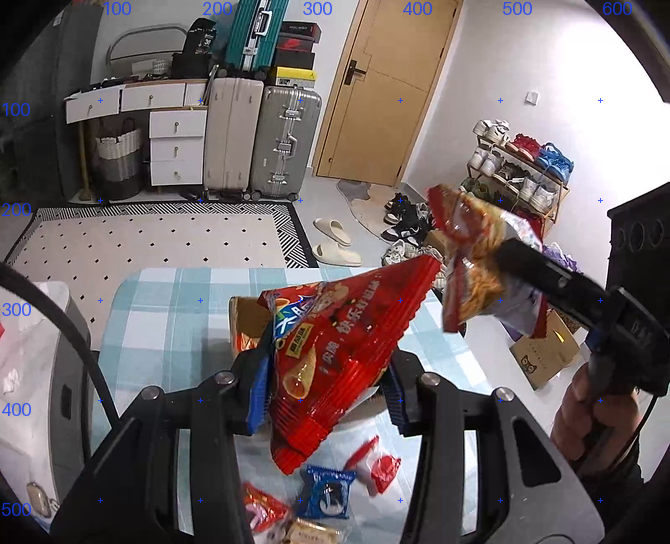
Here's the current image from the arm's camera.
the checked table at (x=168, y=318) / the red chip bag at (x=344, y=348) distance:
0.5 m
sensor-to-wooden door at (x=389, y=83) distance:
1.9 m
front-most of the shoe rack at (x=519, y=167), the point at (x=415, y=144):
the shoe rack at (x=519, y=167)
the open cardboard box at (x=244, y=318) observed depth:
0.4 m
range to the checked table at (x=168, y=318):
0.4 m
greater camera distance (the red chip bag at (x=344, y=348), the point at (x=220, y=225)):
the point at (x=220, y=225)
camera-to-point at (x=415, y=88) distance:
2.0 m
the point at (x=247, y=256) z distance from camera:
1.3 m
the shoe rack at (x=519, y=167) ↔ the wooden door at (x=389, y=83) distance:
1.4 m
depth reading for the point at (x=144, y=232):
1.2 m
